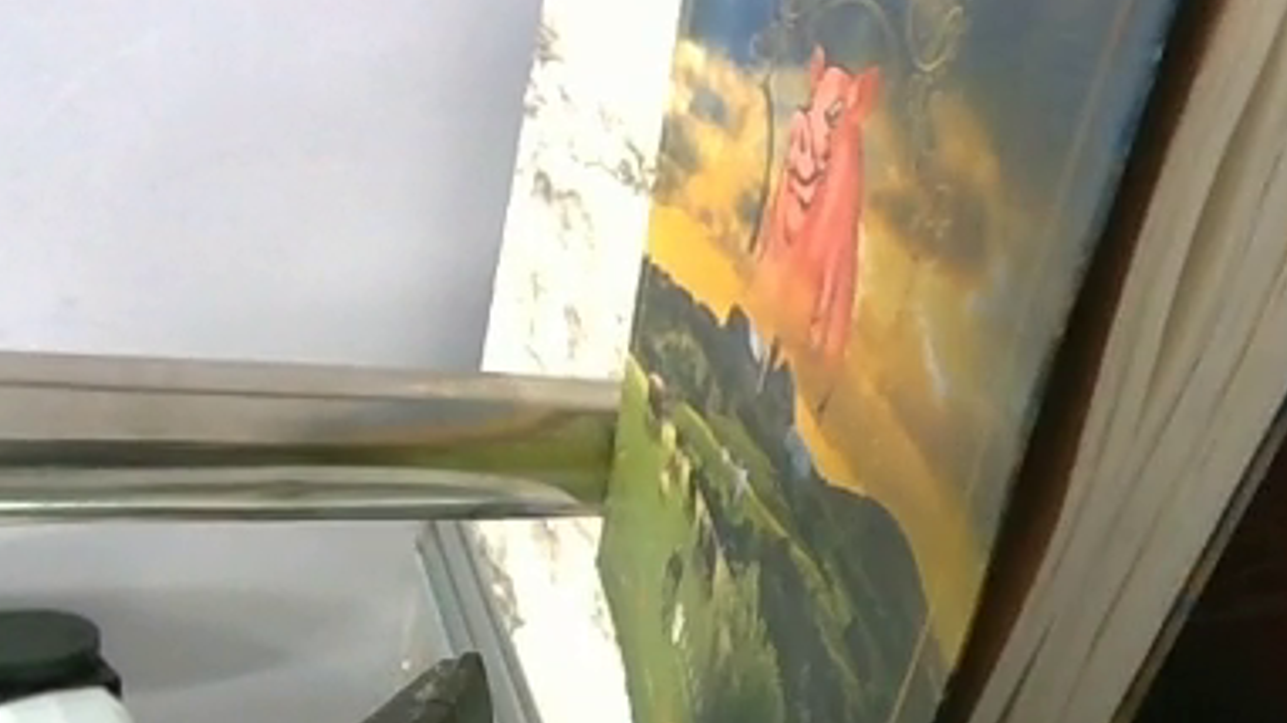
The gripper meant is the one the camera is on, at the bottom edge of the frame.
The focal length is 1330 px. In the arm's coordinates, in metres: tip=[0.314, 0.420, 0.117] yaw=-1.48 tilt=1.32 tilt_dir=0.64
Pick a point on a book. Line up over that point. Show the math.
Book: at (809, 471)
Going straight down, the gripper lands at: (709, 689)
Gap right in the image ≈ 0.032 m
Gap up in the image ≈ 0.020 m
Image right, in the arm's axes = (cos(yaw), sin(yaw)) = (cos(-1.48), sin(-1.48)) = (0.091, -0.996)
Image up, in the arm's axes = (-sin(yaw), cos(yaw)) = (0.996, 0.091)
Move = gap right × image right + gap up × image up = 0.032 × (0.091, -0.996) + 0.020 × (0.996, 0.091) = (0.023, -0.030) m
New position = tip + move = (0.314, 0.420) + (0.023, -0.030) = (0.337, 0.390) m
Distance to move = √(0.023² + (-0.030)²) = 0.038 m
Lined up before moving (within 0.02 m)? 0.038 ≥ 0.02, so no
